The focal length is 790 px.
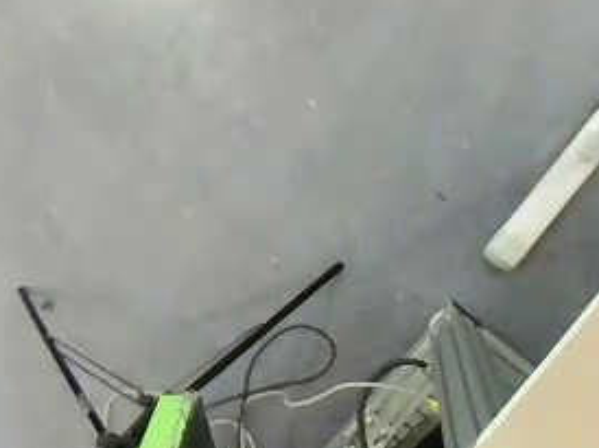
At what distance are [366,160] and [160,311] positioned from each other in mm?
459

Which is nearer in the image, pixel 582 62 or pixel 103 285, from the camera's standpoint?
pixel 582 62

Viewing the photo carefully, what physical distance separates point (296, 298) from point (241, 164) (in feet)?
0.841

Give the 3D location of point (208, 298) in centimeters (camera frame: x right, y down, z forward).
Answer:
(-16.3, 13.2, 140.3)

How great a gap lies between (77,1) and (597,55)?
3.089ft

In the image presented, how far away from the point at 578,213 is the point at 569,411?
2.933ft

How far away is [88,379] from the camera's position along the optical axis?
1452 millimetres

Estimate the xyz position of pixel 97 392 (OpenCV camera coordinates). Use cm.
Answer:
(-38.9, 31.9, 145.3)

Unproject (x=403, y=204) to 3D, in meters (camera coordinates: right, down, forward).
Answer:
(0.176, -0.033, 1.342)

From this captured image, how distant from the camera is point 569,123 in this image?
1.293 meters

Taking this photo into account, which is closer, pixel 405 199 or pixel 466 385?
pixel 466 385

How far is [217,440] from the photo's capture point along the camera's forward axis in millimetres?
1426

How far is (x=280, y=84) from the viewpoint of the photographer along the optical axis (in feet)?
4.422

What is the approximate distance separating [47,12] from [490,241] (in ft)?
2.962

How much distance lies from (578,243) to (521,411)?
90.0cm

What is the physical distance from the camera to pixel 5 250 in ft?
4.747

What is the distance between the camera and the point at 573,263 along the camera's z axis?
1314 mm

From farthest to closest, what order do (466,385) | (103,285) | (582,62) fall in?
(103,285), (582,62), (466,385)

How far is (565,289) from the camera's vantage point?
4.334 ft

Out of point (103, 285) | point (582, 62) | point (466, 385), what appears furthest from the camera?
point (103, 285)

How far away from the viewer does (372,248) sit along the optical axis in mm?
1356

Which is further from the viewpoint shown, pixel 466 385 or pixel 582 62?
pixel 582 62

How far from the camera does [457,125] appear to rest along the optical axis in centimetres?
131.7
